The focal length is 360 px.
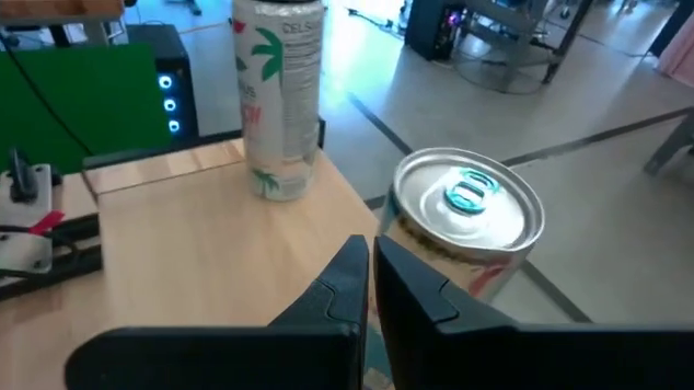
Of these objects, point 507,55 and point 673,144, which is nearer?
point 673,144

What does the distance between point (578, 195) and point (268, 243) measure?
215.0cm

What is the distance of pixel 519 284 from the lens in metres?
1.48

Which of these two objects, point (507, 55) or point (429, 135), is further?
point (507, 55)

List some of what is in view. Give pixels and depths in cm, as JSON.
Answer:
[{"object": "shelf", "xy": [183, 251], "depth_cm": 25.1}, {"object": "tall white can", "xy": [278, 98], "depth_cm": 22.8}]

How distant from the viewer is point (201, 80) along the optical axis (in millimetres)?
2409

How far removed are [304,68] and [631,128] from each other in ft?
10.50

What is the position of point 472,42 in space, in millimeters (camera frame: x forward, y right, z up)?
(3238, 1149, 1399)

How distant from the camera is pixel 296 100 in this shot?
9.22 inches

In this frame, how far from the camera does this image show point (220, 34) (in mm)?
3053

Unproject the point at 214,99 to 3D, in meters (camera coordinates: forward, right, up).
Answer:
(2.243, -0.844, 0.609)

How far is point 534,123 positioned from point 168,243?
2729 mm

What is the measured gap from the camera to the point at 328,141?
2074mm

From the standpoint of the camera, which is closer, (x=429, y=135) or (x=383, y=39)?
(x=429, y=135)

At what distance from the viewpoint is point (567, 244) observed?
1670mm

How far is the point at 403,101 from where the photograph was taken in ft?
8.32

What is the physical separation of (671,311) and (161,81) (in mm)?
2365

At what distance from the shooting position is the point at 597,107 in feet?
9.18
